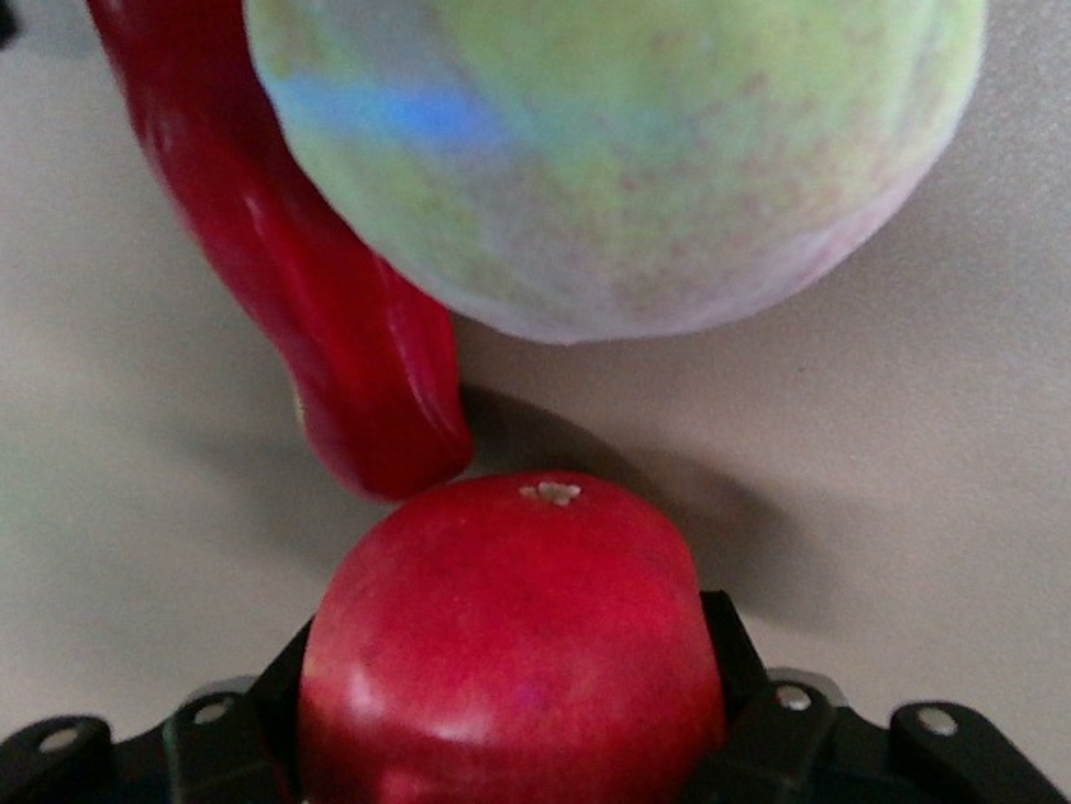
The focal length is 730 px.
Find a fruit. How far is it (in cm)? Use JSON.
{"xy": [511, 649], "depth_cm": 10.1}
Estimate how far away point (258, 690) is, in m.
0.12
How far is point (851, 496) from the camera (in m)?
0.14
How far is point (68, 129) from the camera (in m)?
0.16
